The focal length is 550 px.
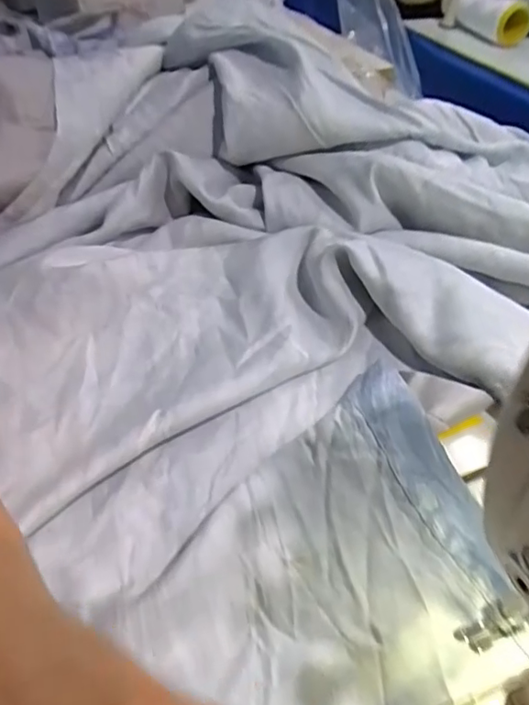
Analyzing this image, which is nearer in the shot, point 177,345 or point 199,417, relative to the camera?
point 199,417

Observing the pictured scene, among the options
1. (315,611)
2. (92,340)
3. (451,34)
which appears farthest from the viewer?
(451,34)

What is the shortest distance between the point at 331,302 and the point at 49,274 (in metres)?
0.181

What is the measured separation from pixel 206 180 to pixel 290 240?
83 millimetres

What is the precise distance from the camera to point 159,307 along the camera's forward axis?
36.4 centimetres

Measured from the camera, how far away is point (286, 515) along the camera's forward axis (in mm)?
262

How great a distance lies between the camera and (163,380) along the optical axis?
33.1cm

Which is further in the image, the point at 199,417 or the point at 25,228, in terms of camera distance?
the point at 25,228

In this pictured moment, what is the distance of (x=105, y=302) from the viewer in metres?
0.355

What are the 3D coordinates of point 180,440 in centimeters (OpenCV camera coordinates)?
(-4.6, 4.9, 30.2)

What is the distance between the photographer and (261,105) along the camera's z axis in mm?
385

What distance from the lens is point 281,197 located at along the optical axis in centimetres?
40.3

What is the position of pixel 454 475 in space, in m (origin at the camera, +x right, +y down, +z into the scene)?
(0.099, 0.064, 0.287)

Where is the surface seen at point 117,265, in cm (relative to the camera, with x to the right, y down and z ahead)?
(-9.5, -5.6, 35.7)

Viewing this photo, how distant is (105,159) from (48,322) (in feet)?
0.497

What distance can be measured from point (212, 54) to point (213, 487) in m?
0.346

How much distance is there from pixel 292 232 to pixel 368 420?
0.159m

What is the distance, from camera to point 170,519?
26.8 centimetres

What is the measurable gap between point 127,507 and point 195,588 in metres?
0.059

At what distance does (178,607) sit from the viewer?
0.227 meters

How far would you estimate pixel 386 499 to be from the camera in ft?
0.907

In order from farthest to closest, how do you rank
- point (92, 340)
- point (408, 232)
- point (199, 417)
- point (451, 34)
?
point (451, 34) > point (408, 232) > point (92, 340) > point (199, 417)
